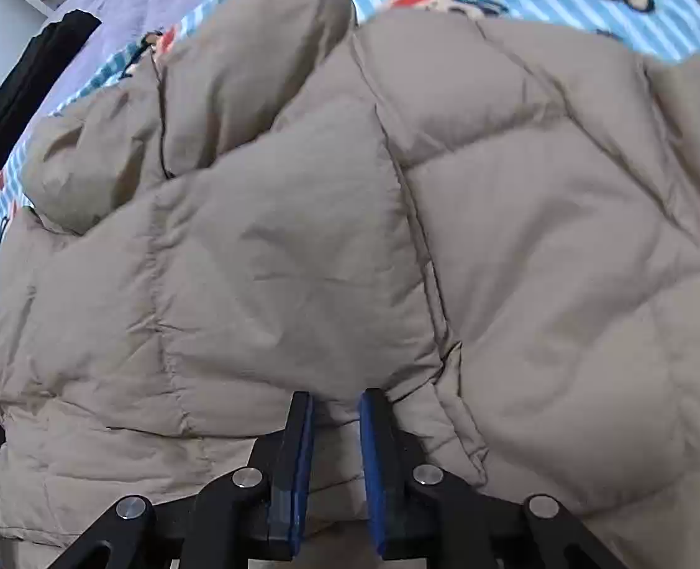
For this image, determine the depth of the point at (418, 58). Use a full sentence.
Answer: The z-distance from the camera to the point at (418, 58) is 12.3cm.
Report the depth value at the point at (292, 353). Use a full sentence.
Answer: The point at (292, 353) sits 10.9cm from the camera.
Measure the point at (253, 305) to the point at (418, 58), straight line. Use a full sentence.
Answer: The estimated distance from the point at (418, 58) to the point at (253, 305) is 10.7cm.
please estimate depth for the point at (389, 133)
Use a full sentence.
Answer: The image puts the point at (389, 133) at a depth of 12.2cm.
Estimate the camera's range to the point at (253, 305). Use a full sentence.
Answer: The range from the camera to the point at (253, 305) is 11.2cm.
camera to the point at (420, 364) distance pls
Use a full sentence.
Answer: The distance from the camera to the point at (420, 364) comes out to 10.6cm.
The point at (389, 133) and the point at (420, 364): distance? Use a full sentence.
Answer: The vector from the point at (389, 133) to the point at (420, 364) has a length of 7.6cm.
